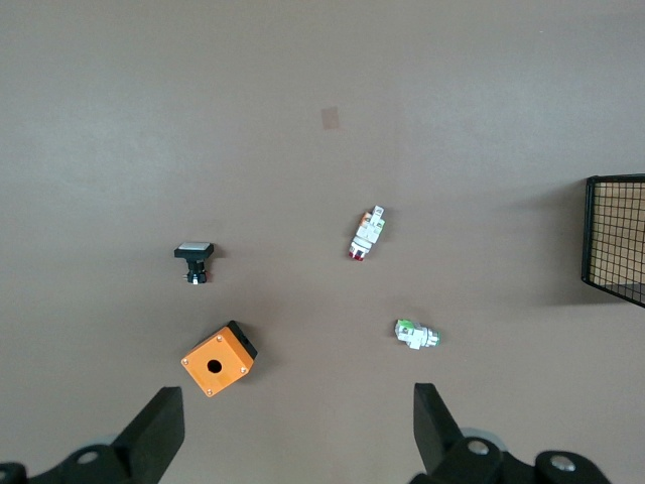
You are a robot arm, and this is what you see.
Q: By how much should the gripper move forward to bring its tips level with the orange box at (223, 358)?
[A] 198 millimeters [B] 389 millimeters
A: [B]
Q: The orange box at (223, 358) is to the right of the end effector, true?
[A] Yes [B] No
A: [B]
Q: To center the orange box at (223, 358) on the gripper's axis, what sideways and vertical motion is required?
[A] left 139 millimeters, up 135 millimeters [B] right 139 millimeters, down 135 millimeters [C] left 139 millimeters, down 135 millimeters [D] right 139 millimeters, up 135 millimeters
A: [C]
